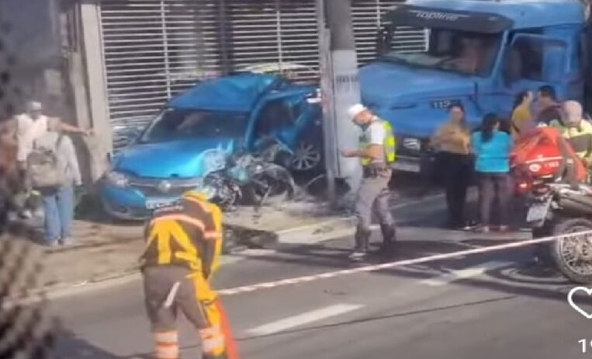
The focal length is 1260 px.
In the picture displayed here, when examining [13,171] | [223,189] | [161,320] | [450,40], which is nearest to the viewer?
[13,171]

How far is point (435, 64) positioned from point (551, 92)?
1454 millimetres

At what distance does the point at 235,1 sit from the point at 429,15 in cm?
219

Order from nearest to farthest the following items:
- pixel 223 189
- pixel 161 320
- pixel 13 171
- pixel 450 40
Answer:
pixel 13 171, pixel 161 320, pixel 223 189, pixel 450 40

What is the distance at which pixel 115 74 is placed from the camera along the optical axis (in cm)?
1080

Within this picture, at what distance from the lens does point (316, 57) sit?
1222 cm

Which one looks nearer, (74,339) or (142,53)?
(74,339)

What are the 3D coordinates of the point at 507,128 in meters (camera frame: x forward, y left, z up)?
(9.09, -1.53, 0.37)

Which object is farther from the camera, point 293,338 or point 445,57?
point 445,57

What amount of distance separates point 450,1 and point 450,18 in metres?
0.36

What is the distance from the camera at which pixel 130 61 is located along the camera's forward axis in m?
11.0

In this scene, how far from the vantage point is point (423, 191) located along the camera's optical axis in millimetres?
10063

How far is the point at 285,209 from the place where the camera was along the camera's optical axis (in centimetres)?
941

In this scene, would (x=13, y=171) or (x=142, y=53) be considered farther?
(x=142, y=53)

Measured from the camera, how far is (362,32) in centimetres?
1205

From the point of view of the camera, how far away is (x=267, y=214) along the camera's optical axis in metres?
9.18

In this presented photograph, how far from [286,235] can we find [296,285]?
5.98 ft

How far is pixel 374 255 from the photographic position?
303 inches

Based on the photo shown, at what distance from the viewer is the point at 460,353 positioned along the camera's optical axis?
16.2ft

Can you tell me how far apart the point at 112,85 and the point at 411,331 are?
19.0 ft

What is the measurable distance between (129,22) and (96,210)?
244 cm

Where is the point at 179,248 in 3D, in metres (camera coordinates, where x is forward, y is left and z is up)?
(4.59, 0.42, -0.25)

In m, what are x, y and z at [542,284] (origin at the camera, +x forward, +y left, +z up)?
(6.38, -1.25, -0.53)
